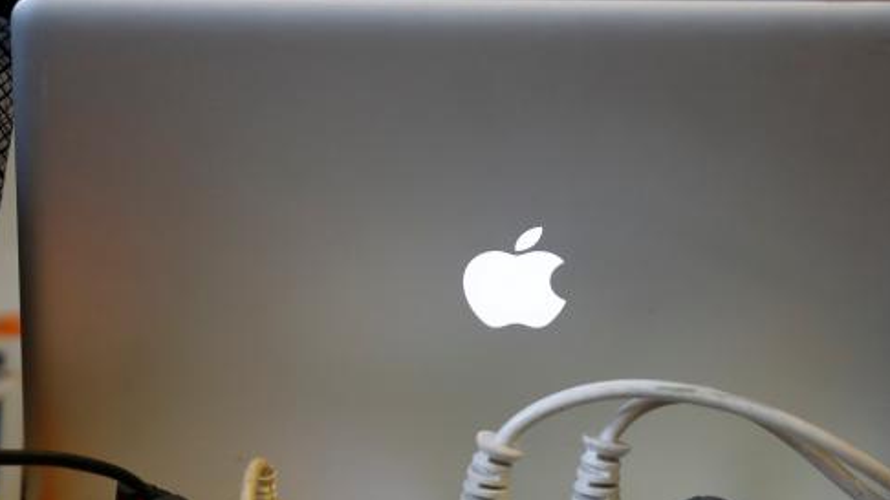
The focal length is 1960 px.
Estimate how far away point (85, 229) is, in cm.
73.2
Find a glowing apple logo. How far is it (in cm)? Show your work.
Position in the image: (513, 284)
Opposite edges: (466, 297), (563, 262)
Apparent span = √((563 − 466)² + (297 − 262)²) = 103 px
Actual span ≈ 3.8 cm
Depth = focal length × actual span / apparent span = 1960 × 3.8 / 103 = 72.3 cm
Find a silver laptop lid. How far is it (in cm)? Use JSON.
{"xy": [445, 156], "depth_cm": 72.3}
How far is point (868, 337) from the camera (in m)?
0.732
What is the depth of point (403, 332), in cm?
73.1
